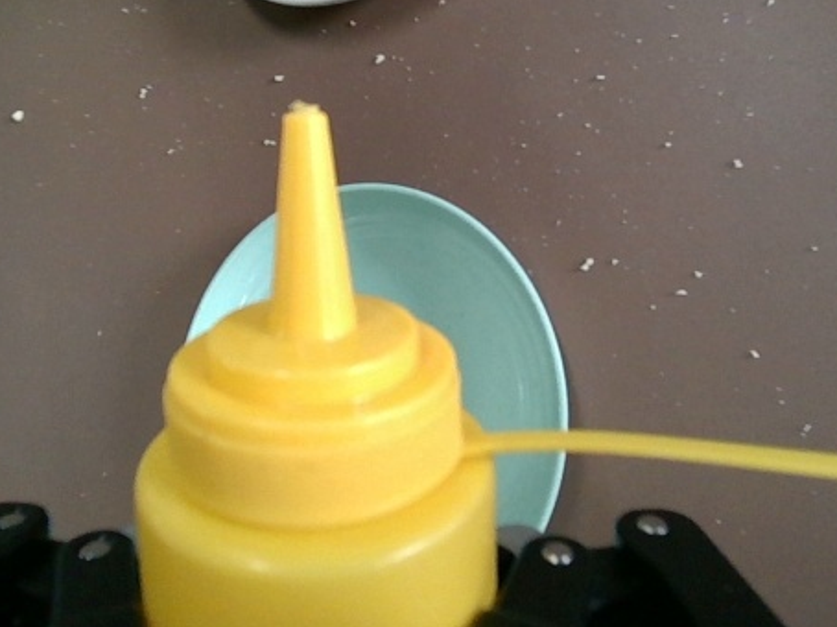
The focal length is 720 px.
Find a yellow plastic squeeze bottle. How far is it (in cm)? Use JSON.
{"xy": [316, 515], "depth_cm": 8.5}
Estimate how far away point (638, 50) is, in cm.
30.7
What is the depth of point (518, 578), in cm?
10.2
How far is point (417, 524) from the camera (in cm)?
8.7
